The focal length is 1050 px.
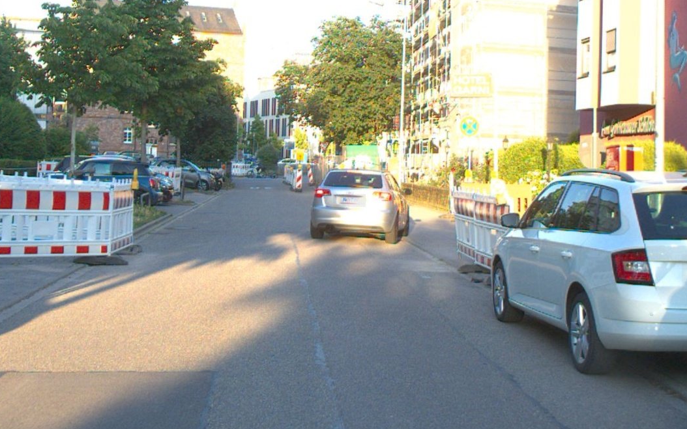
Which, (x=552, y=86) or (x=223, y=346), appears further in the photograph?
(x=552, y=86)

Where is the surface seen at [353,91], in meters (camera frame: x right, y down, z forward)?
(0.61, -7.24, 64.68)

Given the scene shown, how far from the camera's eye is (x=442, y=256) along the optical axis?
17.9 metres

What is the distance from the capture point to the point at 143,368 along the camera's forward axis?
7498 mm

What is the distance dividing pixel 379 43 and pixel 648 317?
57833 mm

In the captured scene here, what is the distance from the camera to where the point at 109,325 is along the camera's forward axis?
30.6 feet

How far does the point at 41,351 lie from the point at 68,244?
264 inches

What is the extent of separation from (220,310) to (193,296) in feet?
3.90

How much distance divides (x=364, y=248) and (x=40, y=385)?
12411 millimetres

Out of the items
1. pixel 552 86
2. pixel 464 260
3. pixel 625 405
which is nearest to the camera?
pixel 625 405

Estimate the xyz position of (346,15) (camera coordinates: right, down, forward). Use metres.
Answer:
(0.17, -12.06, 66.35)

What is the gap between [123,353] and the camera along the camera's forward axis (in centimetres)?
812

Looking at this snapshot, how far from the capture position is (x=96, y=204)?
49.0ft

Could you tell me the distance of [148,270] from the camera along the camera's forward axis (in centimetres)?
1417

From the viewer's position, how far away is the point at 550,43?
176 feet

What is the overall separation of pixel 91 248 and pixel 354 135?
50732mm

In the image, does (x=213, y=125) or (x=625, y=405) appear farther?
(x=213, y=125)

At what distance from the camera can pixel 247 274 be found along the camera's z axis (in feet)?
45.0

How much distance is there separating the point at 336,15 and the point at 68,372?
61.4m

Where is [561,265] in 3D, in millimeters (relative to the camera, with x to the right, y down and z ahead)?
(1767, 396, 8684)

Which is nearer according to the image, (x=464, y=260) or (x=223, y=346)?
(x=223, y=346)

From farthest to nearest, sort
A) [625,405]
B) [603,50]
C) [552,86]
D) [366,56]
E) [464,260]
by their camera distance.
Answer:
[366,56] → [552,86] → [603,50] → [464,260] → [625,405]

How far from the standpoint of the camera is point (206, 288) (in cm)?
1212
